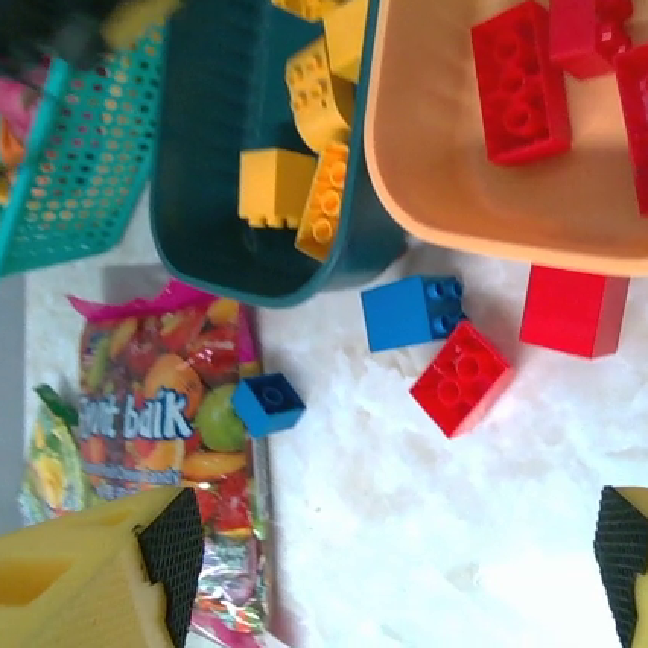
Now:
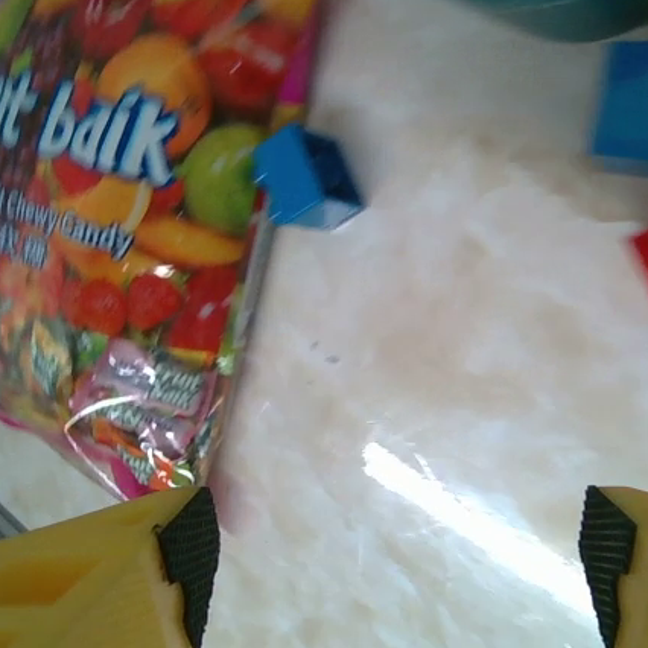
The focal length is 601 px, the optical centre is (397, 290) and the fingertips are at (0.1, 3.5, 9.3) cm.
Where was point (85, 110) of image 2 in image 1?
[141, 407]
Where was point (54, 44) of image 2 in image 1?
[120, 373]
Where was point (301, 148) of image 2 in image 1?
[251, 389]
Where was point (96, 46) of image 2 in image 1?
[139, 369]
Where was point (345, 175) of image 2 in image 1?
[288, 393]
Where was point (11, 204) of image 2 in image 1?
[118, 473]
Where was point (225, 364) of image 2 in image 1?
[258, 532]
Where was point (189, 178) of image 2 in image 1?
[201, 427]
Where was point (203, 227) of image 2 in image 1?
[218, 452]
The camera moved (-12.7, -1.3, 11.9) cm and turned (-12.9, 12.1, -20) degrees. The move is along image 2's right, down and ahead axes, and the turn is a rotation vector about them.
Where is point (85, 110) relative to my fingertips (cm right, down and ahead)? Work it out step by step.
Match in image 1: (141, 407)
Lens distortion: small
Corrected for the turn = (141, 407) rotated by (12.9, -12.1, 20) degrees = (-28, 148)
Parallax in x = -28 - 85 = -113 px
Pixels from centre = -28 - 397 = -425 px
Depth = (focal length * move right - pixels from centre * move ahead) / parallax = (601 * (-12.7) - (-425) * 11.9) / (-113) = (-7632.7 - (-5057.5)) / (-113) = -2575.2 / (-113) = 22.8 cm
Right of the camera ~ -12.0 cm
Down from the camera ~ -6.9 cm
From the fingertips = (right, down, depth) - fingertips = (-12.0, -6.9, 22.8) - (0.1, 3.5, 9.3) = (-12.1, -10.4, 13.5) cm
Between the fingers? no
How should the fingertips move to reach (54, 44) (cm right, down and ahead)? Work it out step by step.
Match in image 1: (120, 373)
Lens distortion: small
Corrected for the turn = (120, 373) rotated by (12.9, -12.1, 20) degrees = (-45, 102)
Parallax in x = -45 - 54 = -99 px
Pixels from centre = -45 - 397 = -442 px
Depth = (focal length * move right - pixels from centre * move ahead) / parallax = (601 * (-12.7) - (-442) * 11.9) / (-99) = (-7632.7 - (-5259.8)) / (-99) = -2372.9 / (-99) = 24.0 cm
Right of the camera ~ -14.0 cm
Down from the camera ~ -9.9 cm
From the fingertips = (right, down, depth) - fingertips = (-14.0, -9.9, 24.0) - (0.1, 3.5, 9.3) = (-14.1, -13.4, 14.7) cm
Between the fingers? no
